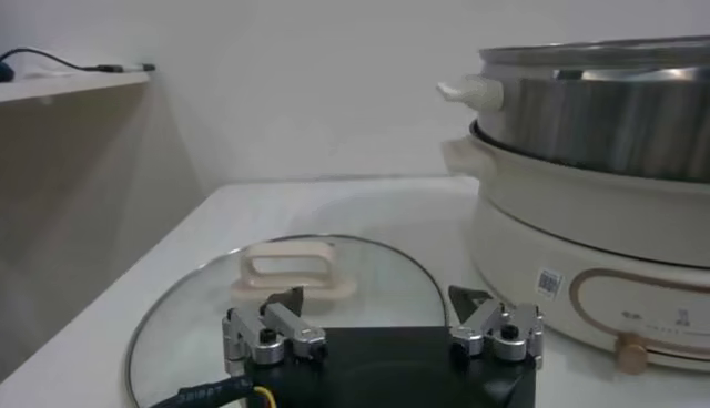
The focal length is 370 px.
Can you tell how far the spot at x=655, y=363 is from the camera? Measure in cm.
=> 25.4 centimetres
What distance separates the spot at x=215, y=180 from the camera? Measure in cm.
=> 69.7 centimetres
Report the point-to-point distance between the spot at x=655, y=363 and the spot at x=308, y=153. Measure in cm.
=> 55.5 centimetres
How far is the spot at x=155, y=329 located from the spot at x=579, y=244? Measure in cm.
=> 36.7 centimetres
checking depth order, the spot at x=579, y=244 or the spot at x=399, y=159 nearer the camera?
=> the spot at x=579, y=244
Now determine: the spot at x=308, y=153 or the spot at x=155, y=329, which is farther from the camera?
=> the spot at x=308, y=153
